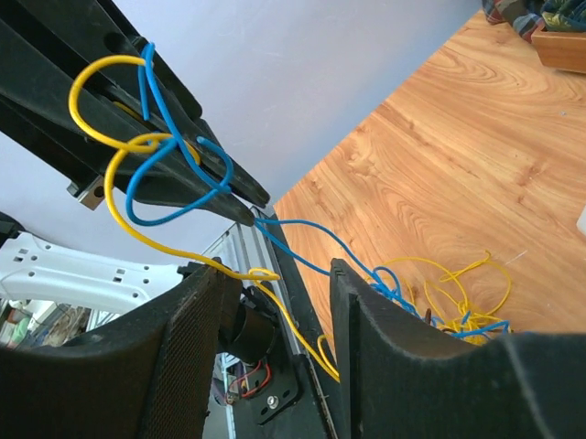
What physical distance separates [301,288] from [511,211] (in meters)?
0.28

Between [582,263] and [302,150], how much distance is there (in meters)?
0.49

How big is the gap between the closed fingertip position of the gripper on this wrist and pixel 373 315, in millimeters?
63

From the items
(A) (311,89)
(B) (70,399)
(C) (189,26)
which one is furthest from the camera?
(A) (311,89)

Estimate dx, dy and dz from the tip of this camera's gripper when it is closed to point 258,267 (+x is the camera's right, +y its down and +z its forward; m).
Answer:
(-0.050, 0.058, 0.486)

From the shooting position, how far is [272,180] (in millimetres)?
750

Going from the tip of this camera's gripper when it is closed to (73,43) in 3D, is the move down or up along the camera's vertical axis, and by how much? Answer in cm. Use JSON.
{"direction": "up", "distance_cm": 8.2}

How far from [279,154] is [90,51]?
0.59 m

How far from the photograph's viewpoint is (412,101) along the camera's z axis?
24.01 inches

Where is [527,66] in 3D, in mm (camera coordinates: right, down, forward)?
(294, -192, 486)

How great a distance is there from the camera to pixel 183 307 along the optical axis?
0.314 feet

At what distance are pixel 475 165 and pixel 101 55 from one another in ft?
1.38

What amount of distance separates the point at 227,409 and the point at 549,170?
46.1 cm

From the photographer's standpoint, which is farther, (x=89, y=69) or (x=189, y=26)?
(x=189, y=26)

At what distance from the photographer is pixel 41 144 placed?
0.17m

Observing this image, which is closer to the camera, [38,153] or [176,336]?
[176,336]

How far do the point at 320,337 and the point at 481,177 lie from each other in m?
0.26

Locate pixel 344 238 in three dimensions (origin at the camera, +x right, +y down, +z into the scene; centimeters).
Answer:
(7.1, 2.6, 54.4)

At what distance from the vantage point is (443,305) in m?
0.39

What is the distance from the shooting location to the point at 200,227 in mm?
778

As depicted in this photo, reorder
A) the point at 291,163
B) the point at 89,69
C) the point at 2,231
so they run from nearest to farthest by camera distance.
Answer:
the point at 89,69
the point at 2,231
the point at 291,163

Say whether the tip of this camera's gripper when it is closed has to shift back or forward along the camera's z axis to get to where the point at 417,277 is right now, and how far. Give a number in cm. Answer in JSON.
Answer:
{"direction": "forward", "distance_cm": 27.4}

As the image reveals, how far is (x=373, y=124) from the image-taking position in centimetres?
64.8

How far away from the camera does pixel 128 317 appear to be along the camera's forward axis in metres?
0.09

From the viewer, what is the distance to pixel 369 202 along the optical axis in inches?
21.52

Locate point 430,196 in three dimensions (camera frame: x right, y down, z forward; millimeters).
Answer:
(167, -28, 476)

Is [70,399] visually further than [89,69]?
No
